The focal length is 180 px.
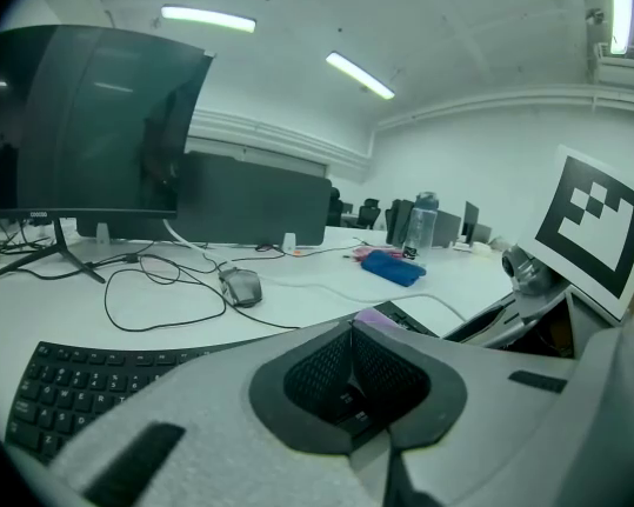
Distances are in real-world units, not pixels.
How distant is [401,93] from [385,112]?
67.8cm

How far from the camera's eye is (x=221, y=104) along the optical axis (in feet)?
7.336

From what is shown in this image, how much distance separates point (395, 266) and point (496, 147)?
2.902 m

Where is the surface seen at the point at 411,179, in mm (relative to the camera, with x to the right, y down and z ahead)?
(1683, -1337, 2753)

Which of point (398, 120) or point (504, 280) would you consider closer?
point (504, 280)

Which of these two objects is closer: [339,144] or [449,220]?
[449,220]

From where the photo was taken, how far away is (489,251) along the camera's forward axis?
1039mm

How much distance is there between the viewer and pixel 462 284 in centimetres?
43.4

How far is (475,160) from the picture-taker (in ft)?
5.776

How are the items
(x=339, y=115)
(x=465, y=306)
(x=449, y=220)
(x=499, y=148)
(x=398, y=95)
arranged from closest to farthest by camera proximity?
1. (x=465, y=306)
2. (x=449, y=220)
3. (x=499, y=148)
4. (x=398, y=95)
5. (x=339, y=115)

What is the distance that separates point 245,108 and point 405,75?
9.106ft

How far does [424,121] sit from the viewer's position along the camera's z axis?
7.721 feet

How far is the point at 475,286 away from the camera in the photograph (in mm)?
418

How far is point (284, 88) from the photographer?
96.47 inches

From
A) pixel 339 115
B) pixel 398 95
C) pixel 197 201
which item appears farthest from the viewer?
pixel 339 115

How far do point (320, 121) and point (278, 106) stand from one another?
33.67 inches

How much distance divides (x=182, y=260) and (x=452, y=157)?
3.316 m

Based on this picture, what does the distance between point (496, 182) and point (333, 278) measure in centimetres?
282.9

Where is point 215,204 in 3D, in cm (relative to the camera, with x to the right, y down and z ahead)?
(-28.4, -13.0, 46.1)

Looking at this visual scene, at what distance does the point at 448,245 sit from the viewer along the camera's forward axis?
1.102m

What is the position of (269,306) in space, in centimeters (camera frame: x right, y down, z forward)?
(-7.4, 8.3, 27.9)

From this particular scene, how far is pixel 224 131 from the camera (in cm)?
265.0

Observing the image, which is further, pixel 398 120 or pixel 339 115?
pixel 339 115
